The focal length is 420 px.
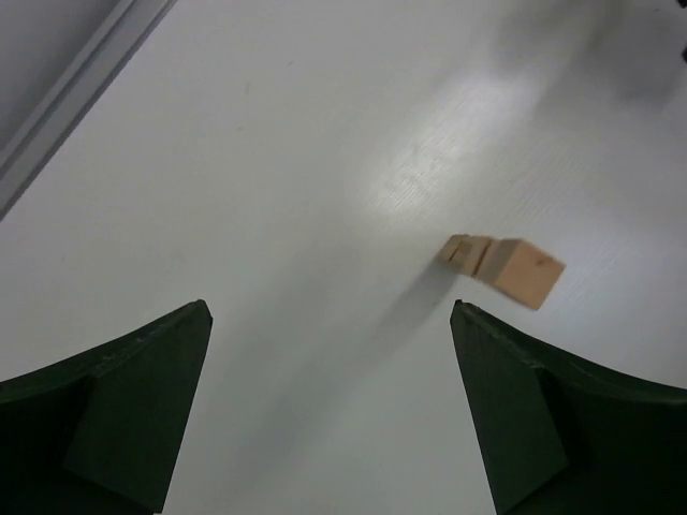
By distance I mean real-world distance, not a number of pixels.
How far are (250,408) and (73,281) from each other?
234mm

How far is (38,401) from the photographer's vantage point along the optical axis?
0.222ft

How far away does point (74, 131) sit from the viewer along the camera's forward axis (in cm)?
43.9

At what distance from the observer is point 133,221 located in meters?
0.44

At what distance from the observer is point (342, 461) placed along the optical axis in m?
0.45

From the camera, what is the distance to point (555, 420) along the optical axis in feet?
0.24

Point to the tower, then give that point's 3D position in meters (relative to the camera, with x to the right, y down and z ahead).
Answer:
(503, 269), at (0.084, 0.006, 0.225)

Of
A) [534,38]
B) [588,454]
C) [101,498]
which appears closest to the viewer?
[588,454]

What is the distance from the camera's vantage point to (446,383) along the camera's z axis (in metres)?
0.44

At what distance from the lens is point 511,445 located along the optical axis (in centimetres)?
9.5

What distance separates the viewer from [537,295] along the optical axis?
0.22 m

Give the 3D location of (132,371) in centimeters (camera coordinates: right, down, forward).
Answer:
(-5.0, 2.6, 9.6)

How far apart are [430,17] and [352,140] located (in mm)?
146

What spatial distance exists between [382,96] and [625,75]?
244mm

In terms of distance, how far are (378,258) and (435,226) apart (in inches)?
2.62

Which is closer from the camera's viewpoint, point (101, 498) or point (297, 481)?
point (101, 498)

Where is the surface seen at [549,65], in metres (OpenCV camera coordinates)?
(0.203, -0.194, 0.420)

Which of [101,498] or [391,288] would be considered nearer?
[101,498]
